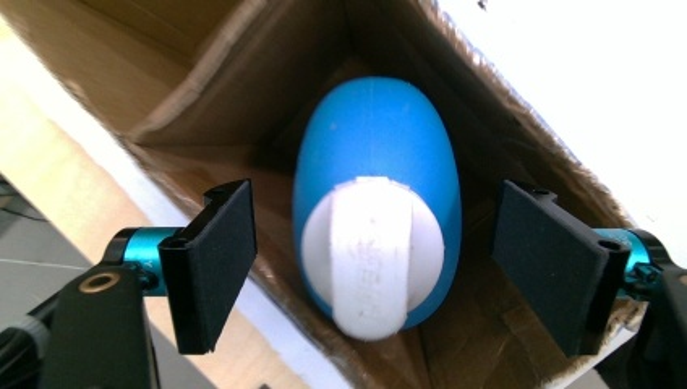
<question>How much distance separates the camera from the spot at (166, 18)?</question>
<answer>Depth: 22.7 cm.</answer>
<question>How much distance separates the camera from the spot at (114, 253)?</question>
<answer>Depth: 7.6 cm.</answer>
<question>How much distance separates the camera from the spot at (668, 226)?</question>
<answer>Depth: 25.2 cm.</answer>
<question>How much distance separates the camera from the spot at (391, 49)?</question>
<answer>Depth: 15.9 cm.</answer>
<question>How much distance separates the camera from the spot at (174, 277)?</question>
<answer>Depth: 6.9 cm.</answer>
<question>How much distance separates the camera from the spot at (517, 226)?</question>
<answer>Depth: 9.2 cm.</answer>
